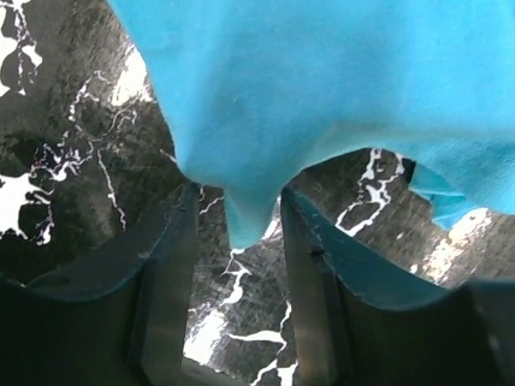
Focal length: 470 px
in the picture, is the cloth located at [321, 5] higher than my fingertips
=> yes
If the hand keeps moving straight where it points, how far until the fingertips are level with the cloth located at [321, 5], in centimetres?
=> 1.7 cm
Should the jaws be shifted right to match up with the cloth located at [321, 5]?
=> yes
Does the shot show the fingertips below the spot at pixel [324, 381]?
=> no
